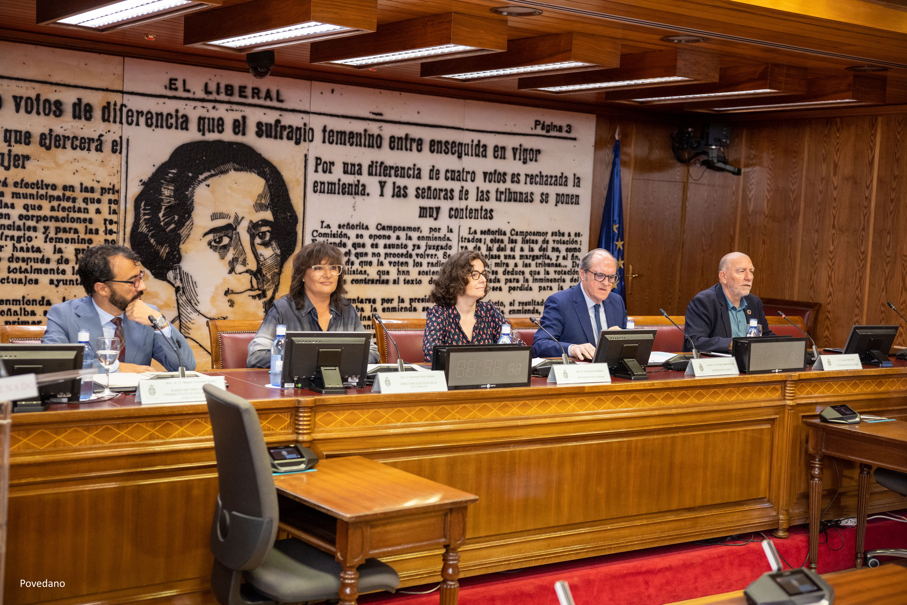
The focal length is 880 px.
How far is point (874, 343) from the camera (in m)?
4.508
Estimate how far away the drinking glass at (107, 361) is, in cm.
277.0
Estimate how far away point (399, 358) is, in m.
3.212
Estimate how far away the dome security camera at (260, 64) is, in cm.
485.5
